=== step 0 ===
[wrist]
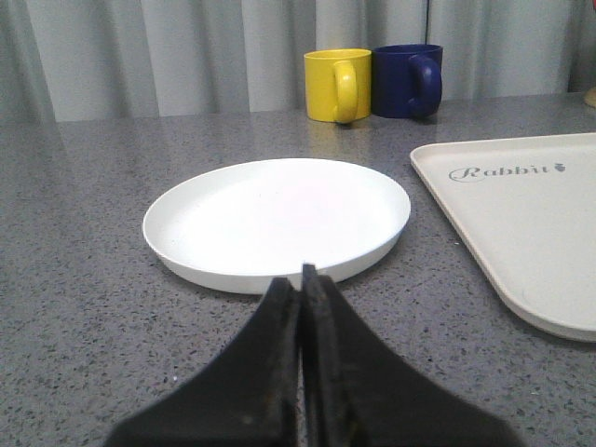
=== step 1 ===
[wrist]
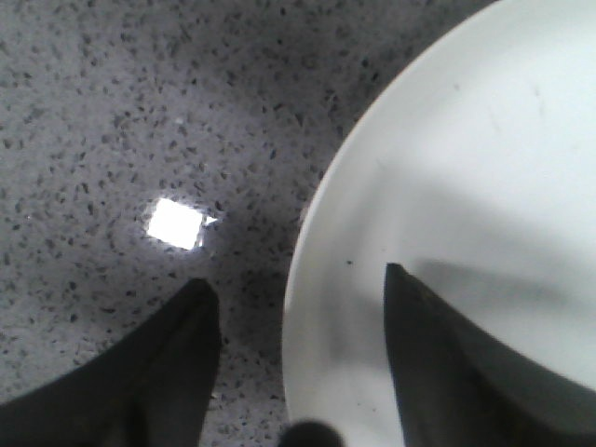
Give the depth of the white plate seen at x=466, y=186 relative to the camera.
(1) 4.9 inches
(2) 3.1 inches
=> 1
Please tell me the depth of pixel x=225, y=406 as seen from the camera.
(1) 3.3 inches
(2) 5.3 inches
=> 2
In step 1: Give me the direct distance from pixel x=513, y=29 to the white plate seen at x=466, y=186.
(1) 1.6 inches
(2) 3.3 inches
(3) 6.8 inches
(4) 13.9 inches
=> 1
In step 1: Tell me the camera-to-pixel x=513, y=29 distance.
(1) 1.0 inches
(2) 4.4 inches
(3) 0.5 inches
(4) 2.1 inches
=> 2
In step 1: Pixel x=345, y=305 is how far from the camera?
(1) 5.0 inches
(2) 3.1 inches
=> 1
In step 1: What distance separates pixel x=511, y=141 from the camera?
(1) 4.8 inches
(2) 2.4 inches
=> 1
